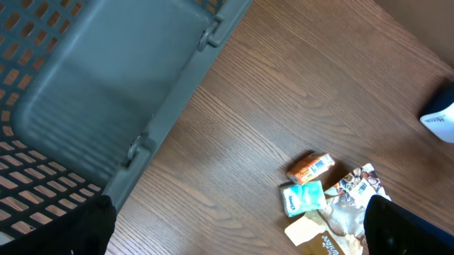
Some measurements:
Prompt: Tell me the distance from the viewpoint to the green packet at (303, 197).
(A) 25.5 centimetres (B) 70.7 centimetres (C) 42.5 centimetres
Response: C

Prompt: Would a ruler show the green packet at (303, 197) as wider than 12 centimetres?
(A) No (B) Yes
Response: A

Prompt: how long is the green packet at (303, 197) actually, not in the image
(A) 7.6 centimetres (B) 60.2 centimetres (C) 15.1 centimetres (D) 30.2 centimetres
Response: A

